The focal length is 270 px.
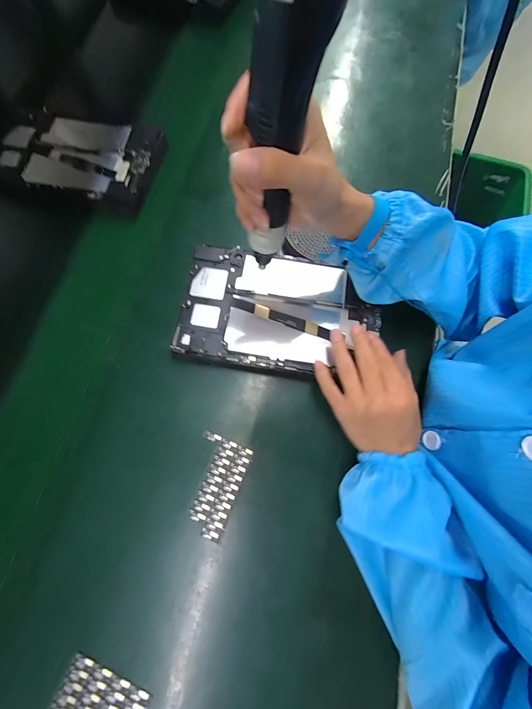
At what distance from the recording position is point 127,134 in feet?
1.363

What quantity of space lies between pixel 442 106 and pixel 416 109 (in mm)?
39

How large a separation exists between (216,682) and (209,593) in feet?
0.228

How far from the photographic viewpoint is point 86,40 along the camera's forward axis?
78.3 centimetres

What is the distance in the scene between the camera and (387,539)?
0.760 feet

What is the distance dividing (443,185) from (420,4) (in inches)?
16.19

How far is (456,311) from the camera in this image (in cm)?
29.9

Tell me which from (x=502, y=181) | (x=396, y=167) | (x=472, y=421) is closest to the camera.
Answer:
(x=472, y=421)

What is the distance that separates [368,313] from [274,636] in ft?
1.163

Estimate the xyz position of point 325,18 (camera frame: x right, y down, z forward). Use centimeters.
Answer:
(3.0, -17.4, 14.7)

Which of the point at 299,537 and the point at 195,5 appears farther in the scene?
the point at 195,5

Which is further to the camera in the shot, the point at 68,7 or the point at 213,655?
the point at 68,7

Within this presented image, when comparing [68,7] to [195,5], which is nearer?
[195,5]

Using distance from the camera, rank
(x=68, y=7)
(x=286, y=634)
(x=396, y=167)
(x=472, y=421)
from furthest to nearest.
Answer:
1. (x=68, y=7)
2. (x=396, y=167)
3. (x=286, y=634)
4. (x=472, y=421)

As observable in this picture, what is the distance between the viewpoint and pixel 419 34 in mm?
512

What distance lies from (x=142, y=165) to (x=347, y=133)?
32.6cm

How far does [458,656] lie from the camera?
20.1cm

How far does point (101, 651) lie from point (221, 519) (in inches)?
6.44

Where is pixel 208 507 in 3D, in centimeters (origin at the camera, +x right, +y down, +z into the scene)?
(-6.5, 16.8, 29.3)

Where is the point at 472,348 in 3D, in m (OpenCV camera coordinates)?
(0.225, -0.005, 0.306)

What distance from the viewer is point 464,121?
1.157 m

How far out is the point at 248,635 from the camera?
0.848 ft

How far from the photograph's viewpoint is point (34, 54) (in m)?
0.764
